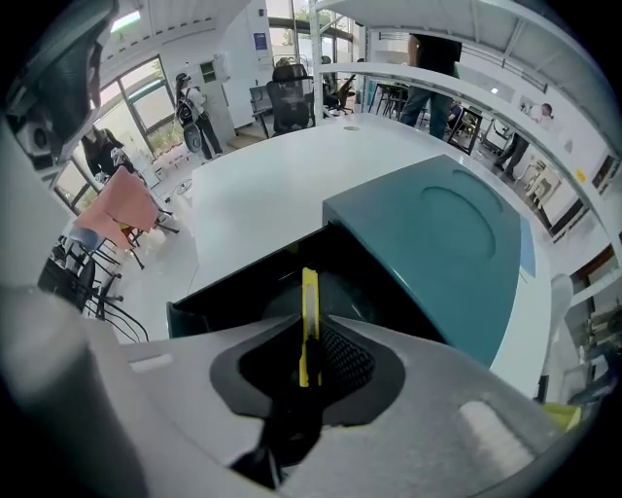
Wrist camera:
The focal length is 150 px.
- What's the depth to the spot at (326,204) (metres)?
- About 0.102 m.
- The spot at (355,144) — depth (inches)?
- About 13.1 in.
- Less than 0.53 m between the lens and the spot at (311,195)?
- Yes.
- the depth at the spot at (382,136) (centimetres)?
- About 37.5 cm.
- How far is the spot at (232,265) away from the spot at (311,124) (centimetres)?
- About 174.2 cm.
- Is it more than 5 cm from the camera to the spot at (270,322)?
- Yes.
